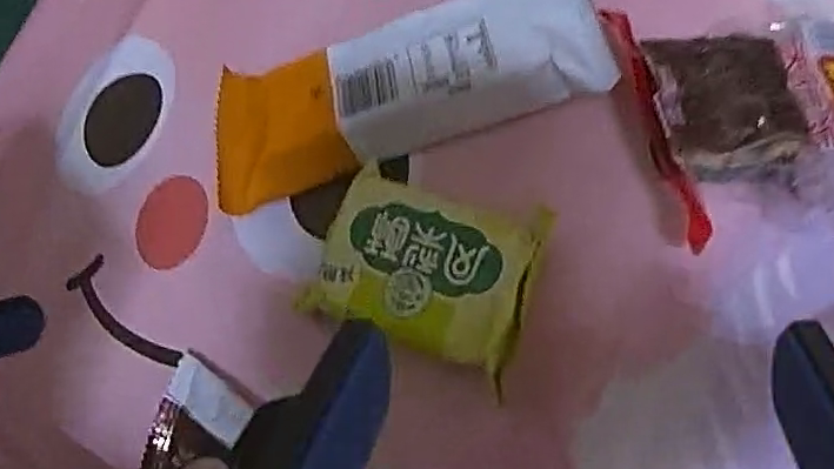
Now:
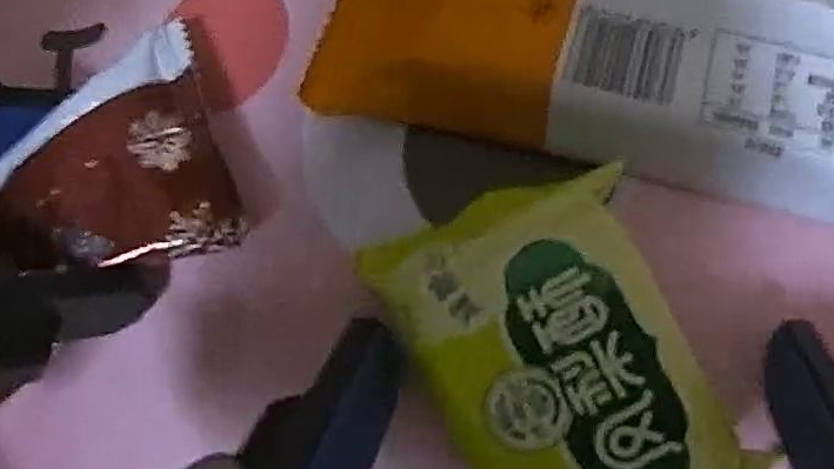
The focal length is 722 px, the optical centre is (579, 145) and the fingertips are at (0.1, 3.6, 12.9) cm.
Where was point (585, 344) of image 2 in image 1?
[408, 241]
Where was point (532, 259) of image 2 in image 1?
[359, 226]
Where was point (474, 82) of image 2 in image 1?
[301, 150]
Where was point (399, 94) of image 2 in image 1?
[271, 180]
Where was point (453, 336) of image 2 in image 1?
[351, 291]
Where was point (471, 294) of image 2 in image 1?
[344, 266]
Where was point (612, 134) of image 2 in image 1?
[383, 131]
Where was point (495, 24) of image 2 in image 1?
[297, 114]
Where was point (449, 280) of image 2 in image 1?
[331, 268]
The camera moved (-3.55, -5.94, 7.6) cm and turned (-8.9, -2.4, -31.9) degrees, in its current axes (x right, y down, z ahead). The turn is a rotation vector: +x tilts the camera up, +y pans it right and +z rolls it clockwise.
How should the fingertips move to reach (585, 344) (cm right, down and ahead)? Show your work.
Same point in image 1: (408, 241)
Lens distortion: small
Without the rotation = (408, 241) rotated by (8.9, 2.4, 31.9) degrees = (444, 38)
Shift in y = 38 - 344 = -306 px
Pixels from centre = 38 - 145 = -107 px
Depth = (focal length * move down - pixels from centre * move ahead) / shift = (722 * (-5.94) - (-107) * 7.6) / (-306) = (-4288.68 - (-813.2)) / (-306) = -3475.48 / (-306) = 11.4 cm
Right of the camera = (x - centre x) * depth / focal length = (585 - 579) * 11.4 / 722 = 0.1 cm
Down from the camera = (y - centre y) * depth / focal length = (344 - 145) * 11.4 / 722 = 3.1 cm
Offset = (right, down, depth) - fingertips = (0.1, 3.1, 11.4) - (0.1, 3.6, 12.9) = (0.0, -0.5, -1.5) cm
Would the fingertips close on that exact spot? yes
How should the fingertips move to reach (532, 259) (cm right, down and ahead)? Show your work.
Same point in image 1: (359, 226)
Lens distortion: small
Without the rotation = (359, 226) rotated by (8.9, 2.4, 31.9) degrees = (410, -1)
Shift in y = -1 - 259 = -260 px
Pixels from centre = -1 - 145 = -146 px
Depth = (focal length * move down - pixels from centre * move ahead) / shift = (722 * (-5.94) - (-146) * 7.6) / (-260) = (-4288.68 - (-1109.6)) / (-260) = -3179.08 / (-260) = 12.2 cm
Right of the camera = (x - centre x) * depth / focal length = (532 - 579) * 12.2 / 722 = -0.8 cm
Down from the camera = (y - centre y) * depth / focal length = (259 - 145) * 12.2 / 722 = 1.9 cm
Offset = (right, down, depth) - fingertips = (-0.8, 1.9, 12.2) - (0.1, 3.6, 12.9) = (-0.9, -1.7, -0.7) cm
Would the fingertips close on that exact spot? no
